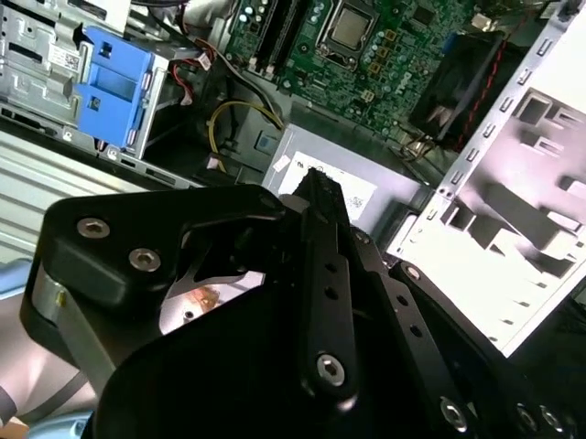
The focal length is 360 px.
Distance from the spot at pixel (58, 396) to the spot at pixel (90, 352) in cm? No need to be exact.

roughly 42 cm

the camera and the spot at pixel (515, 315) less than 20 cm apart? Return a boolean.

false

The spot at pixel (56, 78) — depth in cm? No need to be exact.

roughly 28 cm

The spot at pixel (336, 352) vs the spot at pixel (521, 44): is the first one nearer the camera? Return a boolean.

true

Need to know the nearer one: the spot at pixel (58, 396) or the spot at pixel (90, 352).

the spot at pixel (90, 352)

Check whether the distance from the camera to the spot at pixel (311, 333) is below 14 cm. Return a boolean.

true

